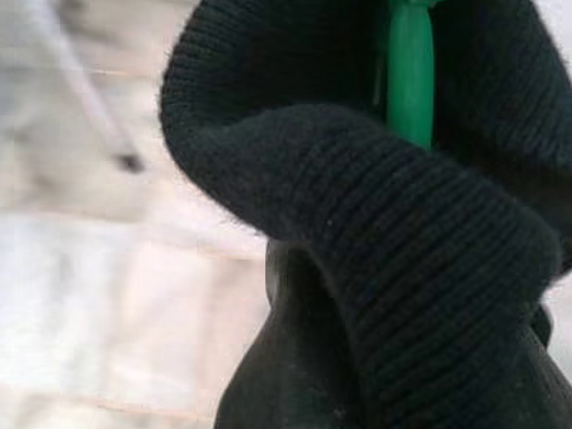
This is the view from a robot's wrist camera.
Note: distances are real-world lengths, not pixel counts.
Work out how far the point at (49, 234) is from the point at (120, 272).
~14.3 centimetres

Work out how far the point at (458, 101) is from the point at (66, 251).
~91.5 centimetres

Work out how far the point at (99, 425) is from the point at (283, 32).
~80.9 centimetres

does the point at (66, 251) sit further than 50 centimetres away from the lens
yes

